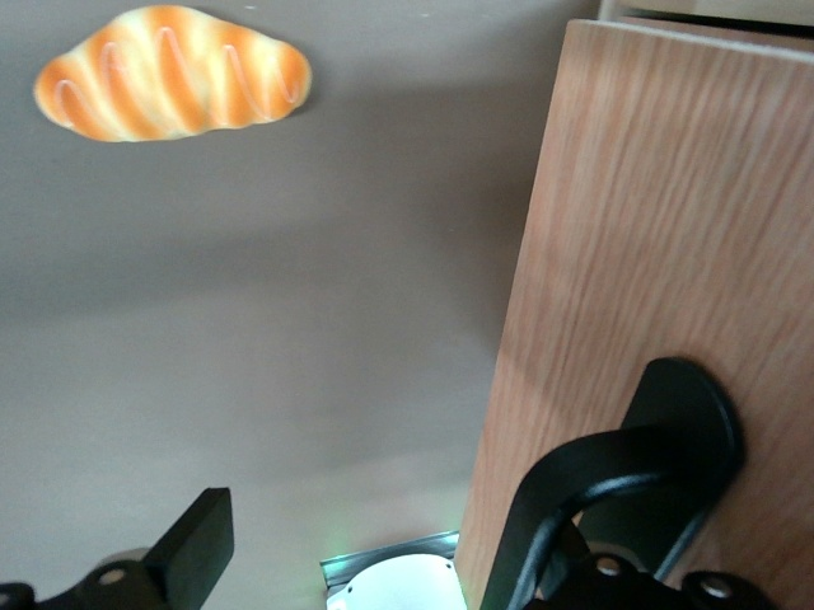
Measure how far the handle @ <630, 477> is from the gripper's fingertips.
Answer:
81 mm
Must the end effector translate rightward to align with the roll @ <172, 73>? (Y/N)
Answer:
N
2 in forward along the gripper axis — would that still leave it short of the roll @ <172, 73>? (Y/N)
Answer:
Y
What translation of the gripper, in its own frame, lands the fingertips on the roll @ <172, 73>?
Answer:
left: 106 mm, then up: 156 mm, then forward: 108 mm
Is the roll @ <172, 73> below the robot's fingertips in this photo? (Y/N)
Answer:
N
